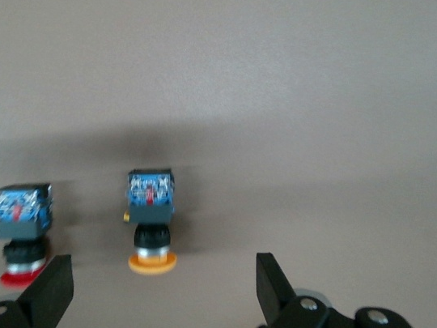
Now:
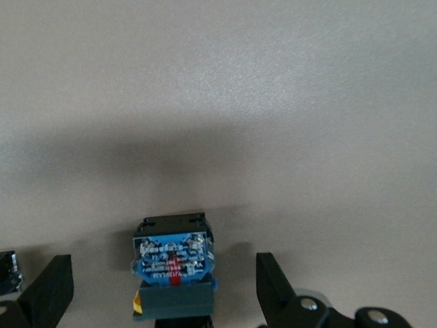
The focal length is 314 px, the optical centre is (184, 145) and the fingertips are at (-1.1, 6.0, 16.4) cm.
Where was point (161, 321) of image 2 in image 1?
[140, 224]
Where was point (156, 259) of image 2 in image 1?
[140, 189]
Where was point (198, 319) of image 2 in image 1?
[161, 226]
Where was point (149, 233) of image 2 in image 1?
[136, 173]
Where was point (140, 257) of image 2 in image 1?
[131, 187]
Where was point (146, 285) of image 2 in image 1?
[132, 204]
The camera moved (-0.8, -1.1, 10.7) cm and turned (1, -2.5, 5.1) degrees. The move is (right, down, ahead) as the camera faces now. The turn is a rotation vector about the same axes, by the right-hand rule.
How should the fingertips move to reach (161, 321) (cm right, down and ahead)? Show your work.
In image 1: (140, 224)
Lens distortion: small
Without the rotation = (140, 224) rotated by (-1, 2.5, -5.1) degrees = (161, 232)
Disparity in y = 232 - 321 = -89 px
Pixels from centre = 232 - 145 = 87 px
Depth = (focal length * move down - pixels from centre * move ahead) / disparity = (314 * (-1.1) - 87 * 10.7) / (-89) = (-345.4 - 930.9) / (-89) = -1276.3 / (-89) = 14.3 cm
Right of the camera = (x - centre x) * depth / focal length = (161 - 184) * 14.3 / 314 = -1.0 cm
Down from the camera = (y - centre y) * depth / focal length = (321 - 145) * 14.3 / 314 = 8.0 cm
From the fingertips = (right, down, depth) - fingertips = (-1.0, 8.0, 14.3) - (-1.1, 6.0, 16.4) = (0.1, 2.0, -2.1) cm
Between the fingers? no
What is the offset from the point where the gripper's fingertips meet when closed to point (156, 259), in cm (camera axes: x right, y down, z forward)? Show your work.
In image 1: (140, 189)
Lens distortion: small
Without the rotation = (140, 189) rotated by (-1, 2.5, -5.1) degrees = (158, 197)
Disparity in y = 197 - 259 = -62 px
Pixels from centre = 197 - 145 = 52 px
Depth = (focal length * move down - pixels from centre * move ahead) / disparity = (314 * (-1.1) - 52 * 10.7) / (-62) = (-345.4 - 556.4) / (-62) = -901.8 / (-62) = 14.5 cm
Right of the camera = (x - centre x) * depth / focal length = (156 - 184) * 14.5 / 314 = -1.3 cm
Down from the camera = (y - centre y) * depth / focal length = (259 - 145) * 14.5 / 314 = 5.3 cm
From the fingertips = (right, down, depth) - fingertips = (-1.3, 5.3, 14.5) - (-1.1, 6.0, 16.4) = (-0.2, -0.7, -1.9) cm
Between the fingers? yes
